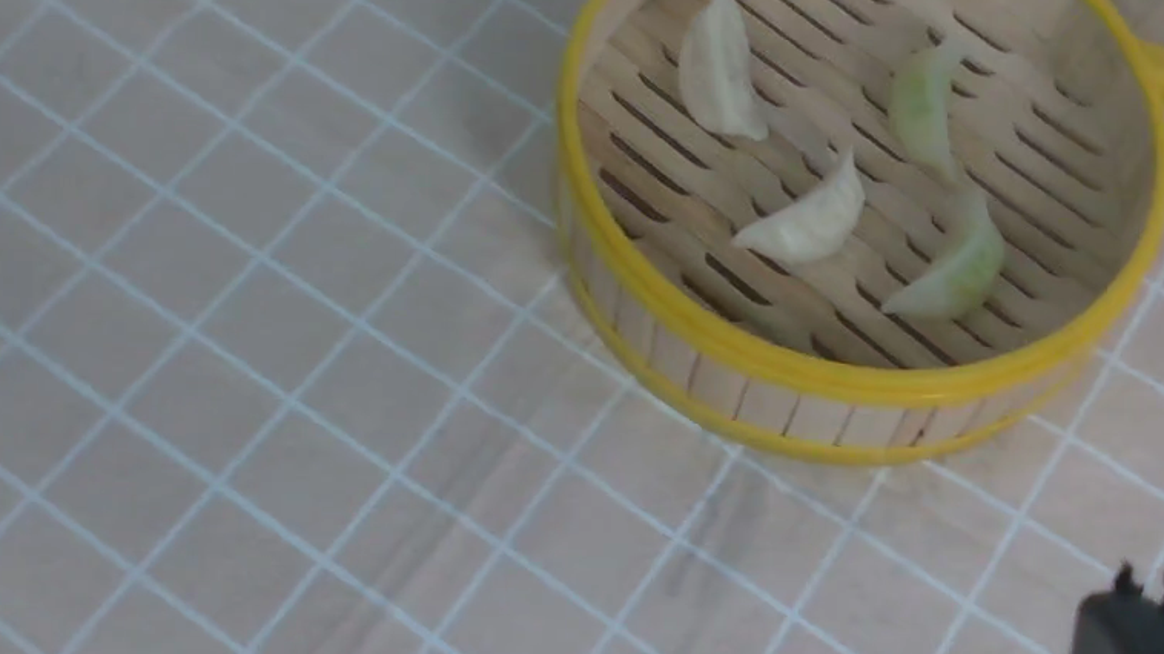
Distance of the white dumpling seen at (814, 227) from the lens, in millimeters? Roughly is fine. about 500 millimetres
